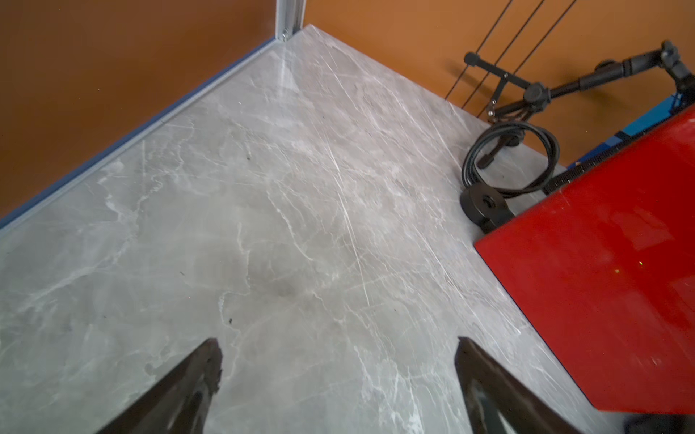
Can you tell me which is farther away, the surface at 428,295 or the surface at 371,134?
the surface at 371,134
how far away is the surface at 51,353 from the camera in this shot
155 mm
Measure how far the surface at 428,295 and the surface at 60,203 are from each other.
334 mm
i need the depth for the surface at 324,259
237 mm
